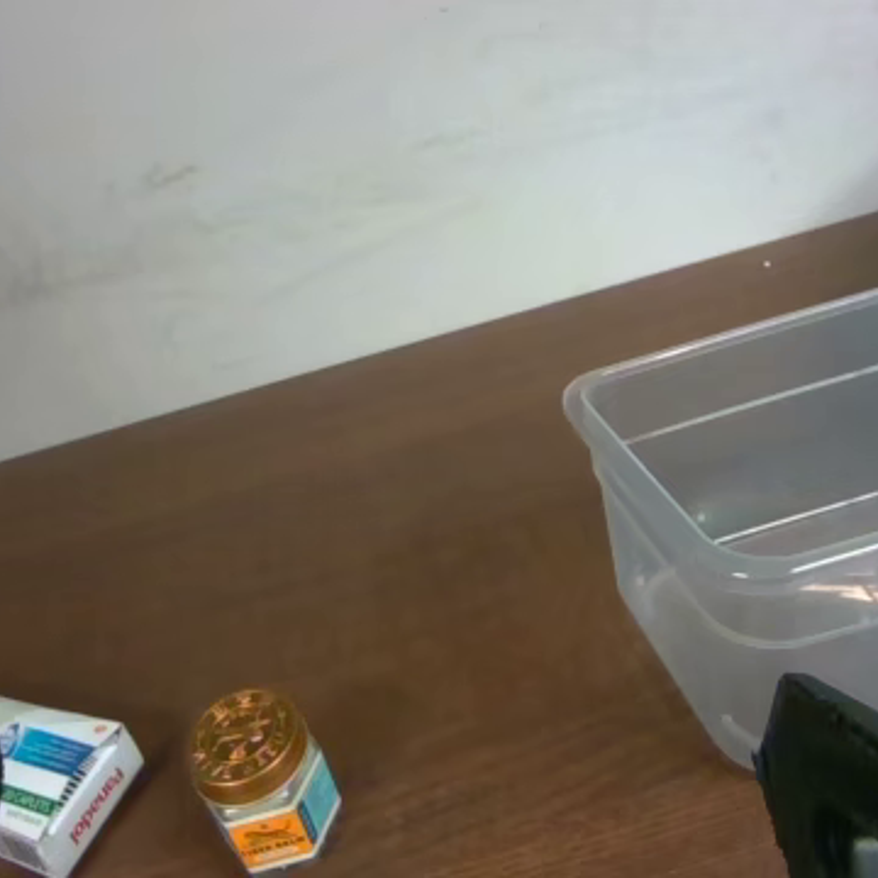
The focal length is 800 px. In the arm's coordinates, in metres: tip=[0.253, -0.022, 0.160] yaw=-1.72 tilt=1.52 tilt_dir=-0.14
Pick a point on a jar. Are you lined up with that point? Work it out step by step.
Jar: pixel (257, 759)
Where the gripper would land, going straight down: below the picture
Offset right in the picture ≈ -0.071 m
Offset up in the picture ≈ 0.104 m
Picture right, in the arm's axes = (cos(yaw), sin(yaw)) = (cos(-1.72), sin(-1.72)) = (-0.149, -0.989)
Picture up, in the arm's axes = (-sin(yaw), cos(yaw)) = (0.989, -0.149)
Move = offset right · picture right + offset up · picture up = -0.071 · (-0.149, -0.989) + 0.104 · (0.989, -0.149) = (0.113, 0.055) m
New position = tip + move = (0.253, -0.022) + (0.113, 0.055) = (0.366, 0.033) m
Length of the move = √(0.113² + 0.055²) = 0.126 m
Lined up (within 0.02 m)? 0.126 ≥ 0.02, so no
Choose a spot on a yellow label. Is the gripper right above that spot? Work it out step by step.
Yellow label: pixel (269, 840)
Where the gripper would land, going straight down: below the picture
Offset right in the picture ≈ -0.075 m
Offset up in the picture ≈ 0.097 m
Picture right, in the arm's axes = (cos(yaw), sin(yaw)) = (cos(-1.72), sin(-1.72)) = (-0.149, -0.989)
Picture up, in the arm's axes = (-sin(yaw), cos(yaw)) = (0.989, -0.149)
Move = offset right · picture right + offset up · picture up = -0.075 · (-0.149, -0.989) + 0.097 · (0.989, -0.149) = (0.107, 0.060) m
New position = tip + move = (0.253, -0.022) + (0.107, 0.060) = (0.360, 0.038) m
Length of the move = √(0.107² + 0.060²) = 0.123 m
Lined up (within 0.02 m)? 0.123 ≥ 0.02, so no
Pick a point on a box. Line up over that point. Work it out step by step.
Box: pixel (69, 752)
Where the gripper would land, going straight down: below the picture
Offset right in the picture ≈ -0.158 m
Offset up in the picture ≈ 0.137 m
Picture right, in the arm's axes = (cos(yaw), sin(yaw)) = (cos(-1.72), sin(-1.72)) = (-0.149, -0.989)
Picture up, in the arm's axes = (-sin(yaw), cos(yaw)) = (0.989, -0.149)
Move = offset right · picture right + offset up · picture up = -0.158 · (-0.149, -0.989) + 0.137 · (0.989, -0.149) = (0.159, 0.136) m
New position = tip + move = (0.253, -0.022) + (0.159, 0.136) = (0.412, 0.114) m
Length of the move = √(0.159² + 0.136²) = 0.209 m
Lined up already (within 0.02 m)? 0.209 ≥ 0.02, so no
